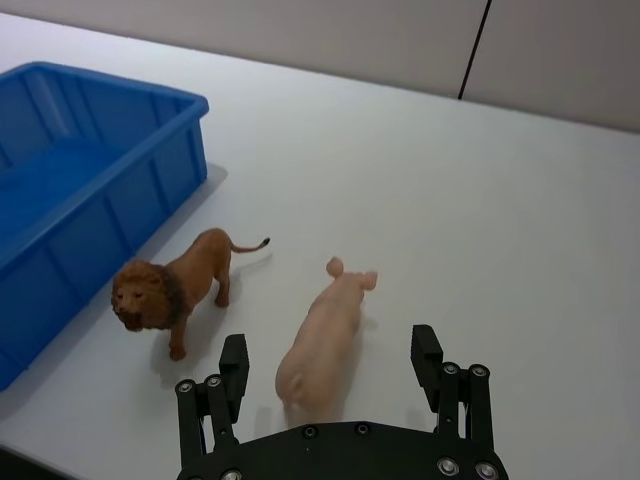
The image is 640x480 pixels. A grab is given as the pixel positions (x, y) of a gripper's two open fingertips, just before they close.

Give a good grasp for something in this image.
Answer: [[156, 248], [204, 342]]

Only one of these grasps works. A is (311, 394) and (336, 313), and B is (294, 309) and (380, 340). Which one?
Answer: B

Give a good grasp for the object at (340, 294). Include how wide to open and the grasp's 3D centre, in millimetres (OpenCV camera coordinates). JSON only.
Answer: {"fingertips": [[292, 322], [371, 351]], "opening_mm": 50, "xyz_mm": [8, 58, 236]}

